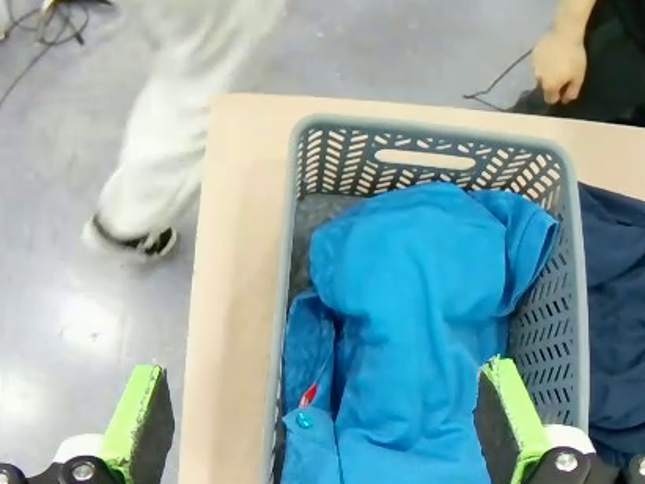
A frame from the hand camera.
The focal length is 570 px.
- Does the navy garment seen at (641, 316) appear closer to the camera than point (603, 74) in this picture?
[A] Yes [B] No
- [A] Yes
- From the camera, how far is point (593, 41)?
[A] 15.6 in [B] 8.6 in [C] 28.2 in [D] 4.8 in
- [C] 28.2 in
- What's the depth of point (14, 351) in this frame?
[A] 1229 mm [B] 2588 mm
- [A] 1229 mm
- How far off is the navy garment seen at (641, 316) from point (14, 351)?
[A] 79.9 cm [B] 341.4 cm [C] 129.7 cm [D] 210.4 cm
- [C] 129.7 cm
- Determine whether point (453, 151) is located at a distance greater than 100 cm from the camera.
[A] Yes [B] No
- [B] No
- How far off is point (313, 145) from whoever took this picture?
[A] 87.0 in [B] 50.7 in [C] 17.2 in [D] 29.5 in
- [C] 17.2 in
